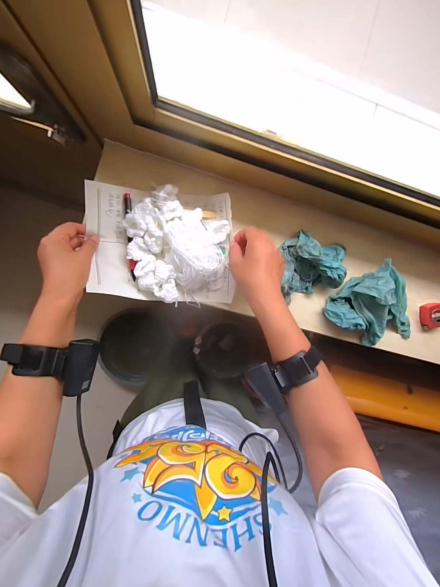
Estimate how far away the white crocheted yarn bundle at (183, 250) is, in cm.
40.2
